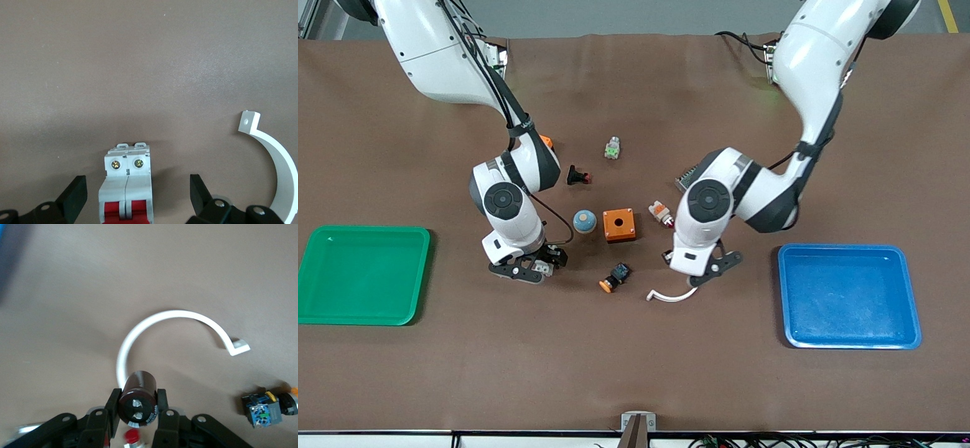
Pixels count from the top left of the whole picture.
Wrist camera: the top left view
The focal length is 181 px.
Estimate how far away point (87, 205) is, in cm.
18.4
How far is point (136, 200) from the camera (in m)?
0.119
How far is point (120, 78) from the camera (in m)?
0.178
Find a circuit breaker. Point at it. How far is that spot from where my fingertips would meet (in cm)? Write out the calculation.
Where the fingertips would meet: at (138, 178), depth ≈ 16.4 cm
Circuit breaker: at (126, 187), depth ≈ 12.4 cm
Forward = object depth - fingertip depth = 12.4 - 16.4 = -4.0 cm
Right of the fingertips ≈ -0.6 cm
Down from the fingertips ≈ -0.8 cm
Total distance = √(forward² + right² + down²) = √((-4.0)² + (-0.6)² + (-0.8)²) = 4.1 cm
